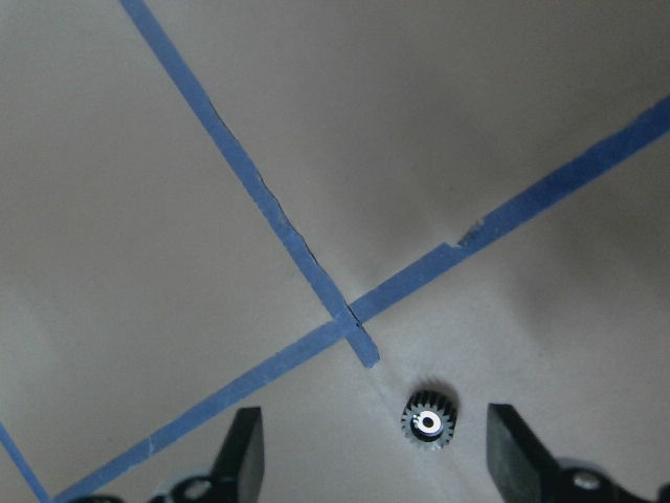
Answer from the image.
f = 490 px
- fingers to the small black bearing gear at (429,414) how far
Round it. Spell it out.
- five centimetres
